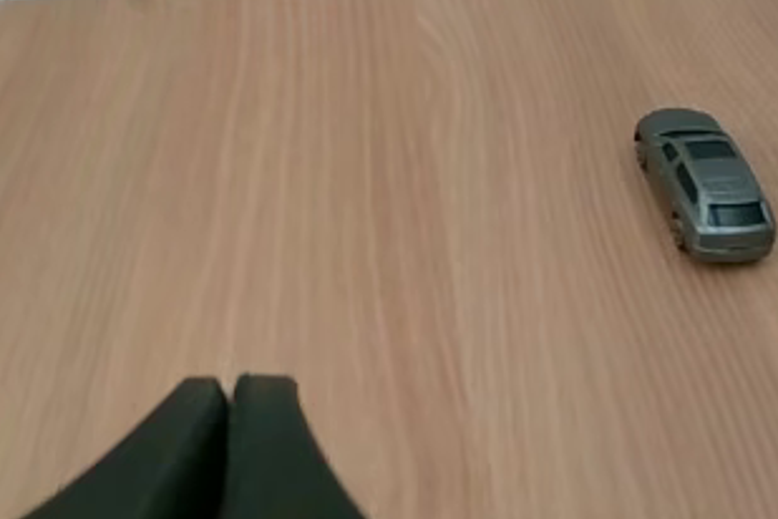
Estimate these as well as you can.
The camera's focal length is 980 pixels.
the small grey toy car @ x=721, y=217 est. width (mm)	26
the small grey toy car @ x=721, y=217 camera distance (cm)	28
